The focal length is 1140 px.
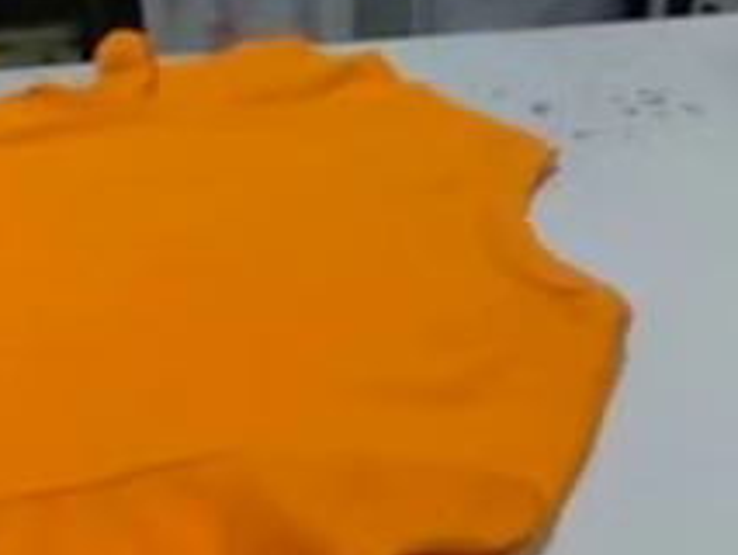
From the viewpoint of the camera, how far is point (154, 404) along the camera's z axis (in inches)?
12.93

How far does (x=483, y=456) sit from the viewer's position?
0.984 ft

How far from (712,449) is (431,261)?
131 mm

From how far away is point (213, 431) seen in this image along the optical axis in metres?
0.312

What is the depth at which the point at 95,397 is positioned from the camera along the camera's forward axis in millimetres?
333

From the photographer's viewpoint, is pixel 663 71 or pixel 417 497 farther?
pixel 663 71

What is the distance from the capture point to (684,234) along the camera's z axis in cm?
43.7

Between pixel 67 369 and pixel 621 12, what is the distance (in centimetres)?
183.0

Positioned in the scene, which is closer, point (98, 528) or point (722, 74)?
point (98, 528)

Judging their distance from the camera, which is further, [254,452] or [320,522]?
[254,452]

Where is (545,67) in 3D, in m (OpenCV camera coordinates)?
(0.090, -0.108, 0.639)

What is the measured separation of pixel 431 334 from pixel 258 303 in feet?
0.205

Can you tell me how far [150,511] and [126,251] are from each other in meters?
0.182

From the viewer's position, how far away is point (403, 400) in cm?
32.7

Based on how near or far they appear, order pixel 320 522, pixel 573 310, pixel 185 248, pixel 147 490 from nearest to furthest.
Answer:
pixel 320 522
pixel 147 490
pixel 573 310
pixel 185 248

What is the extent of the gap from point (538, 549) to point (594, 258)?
0.168 metres

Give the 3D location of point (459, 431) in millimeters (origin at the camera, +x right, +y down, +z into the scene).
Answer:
(23, 42, 311)

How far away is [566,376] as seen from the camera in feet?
1.105

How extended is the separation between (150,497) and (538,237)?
211 mm

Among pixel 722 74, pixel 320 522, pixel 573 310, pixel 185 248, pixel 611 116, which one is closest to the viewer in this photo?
pixel 320 522

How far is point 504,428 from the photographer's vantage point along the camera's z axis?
0.312m

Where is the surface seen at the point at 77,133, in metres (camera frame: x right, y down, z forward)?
(-0.146, -0.072, 0.564)

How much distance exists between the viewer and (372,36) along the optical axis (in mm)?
1989
